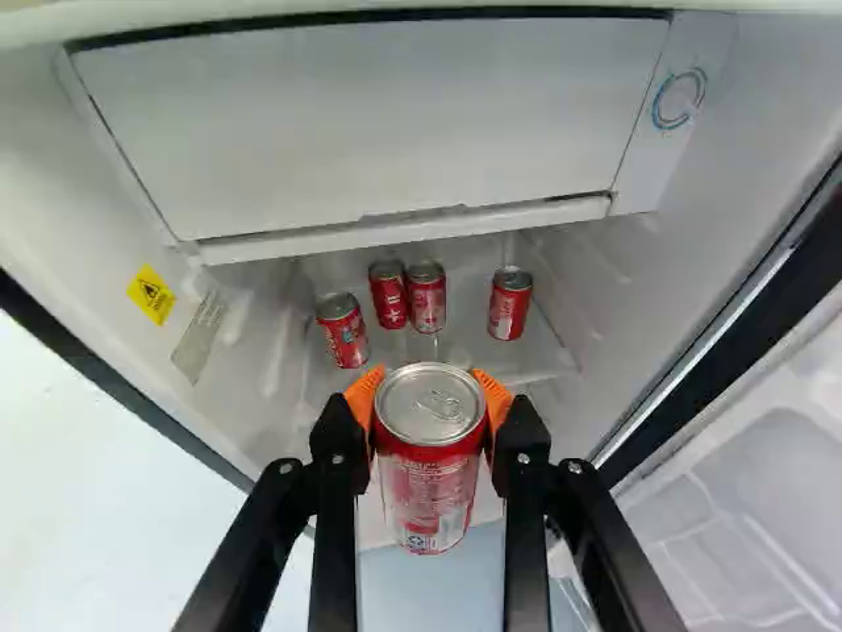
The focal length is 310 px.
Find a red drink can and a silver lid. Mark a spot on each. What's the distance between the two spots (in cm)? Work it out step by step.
Red drink can: pixel (387, 286), depth ≈ 45.0 cm
Silver lid: pixel (430, 402), depth ≈ 16.0 cm
Difference across the image ≈ 11.8 cm
Depth difference = 45.0 − 16.0 = 29.0 cm
Total distance = √(difference across the image² + depth difference²) = √(11.8² + 29.0²) = 31.3 cm
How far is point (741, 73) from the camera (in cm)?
18.9
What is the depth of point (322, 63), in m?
0.163
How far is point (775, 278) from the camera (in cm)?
20.3
